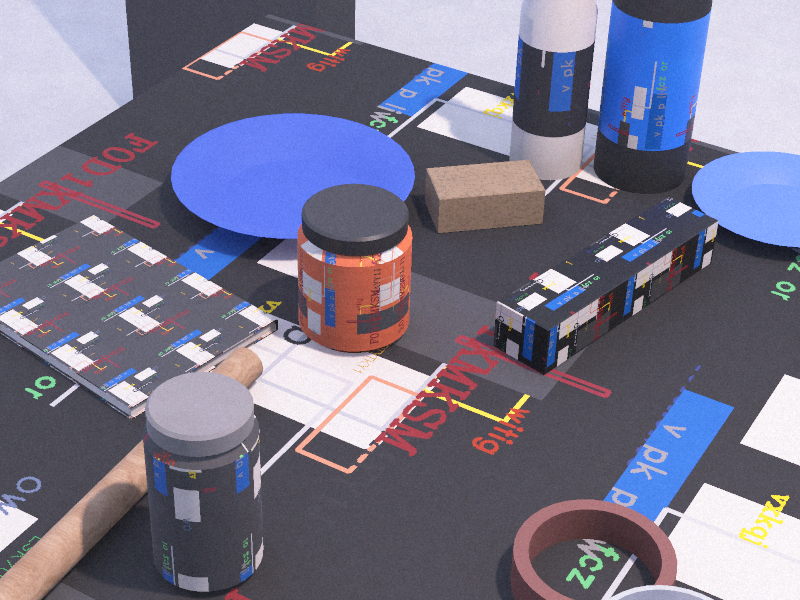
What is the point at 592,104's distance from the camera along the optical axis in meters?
3.02

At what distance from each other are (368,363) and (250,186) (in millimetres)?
242

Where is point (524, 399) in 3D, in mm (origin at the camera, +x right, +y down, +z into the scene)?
(83, 66, 1044)

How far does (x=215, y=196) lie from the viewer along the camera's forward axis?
1229 mm

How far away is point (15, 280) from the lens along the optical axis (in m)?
1.12

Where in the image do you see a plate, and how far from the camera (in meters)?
[282, 169], 1.271 meters

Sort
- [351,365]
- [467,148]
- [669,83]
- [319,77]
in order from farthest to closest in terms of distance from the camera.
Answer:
[319,77] → [467,148] → [669,83] → [351,365]

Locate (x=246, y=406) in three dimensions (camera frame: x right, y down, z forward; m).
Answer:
(-0.083, 0.058, 0.846)

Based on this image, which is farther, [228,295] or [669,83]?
[669,83]

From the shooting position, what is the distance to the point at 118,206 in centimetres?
122.7

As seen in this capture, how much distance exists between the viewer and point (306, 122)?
1301mm

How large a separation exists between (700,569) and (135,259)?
47.5 cm

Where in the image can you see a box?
(484, 196)

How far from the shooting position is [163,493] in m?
0.85

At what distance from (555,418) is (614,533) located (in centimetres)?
11.9

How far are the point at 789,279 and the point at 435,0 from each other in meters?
2.32

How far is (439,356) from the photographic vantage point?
1.08 m

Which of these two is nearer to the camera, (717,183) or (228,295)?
(228,295)

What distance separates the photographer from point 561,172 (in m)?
1.27
